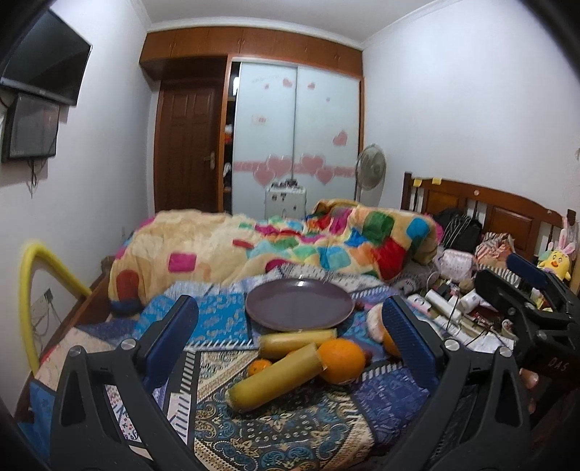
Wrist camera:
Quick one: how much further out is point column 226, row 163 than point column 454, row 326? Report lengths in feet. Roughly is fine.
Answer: ~5 ft
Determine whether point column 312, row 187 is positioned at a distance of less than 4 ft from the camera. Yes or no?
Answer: no
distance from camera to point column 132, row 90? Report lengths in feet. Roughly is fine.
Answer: ~5 ft
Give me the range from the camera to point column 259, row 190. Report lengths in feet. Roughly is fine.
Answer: ~7 ft
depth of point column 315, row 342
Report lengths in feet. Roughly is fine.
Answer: ~1 ft
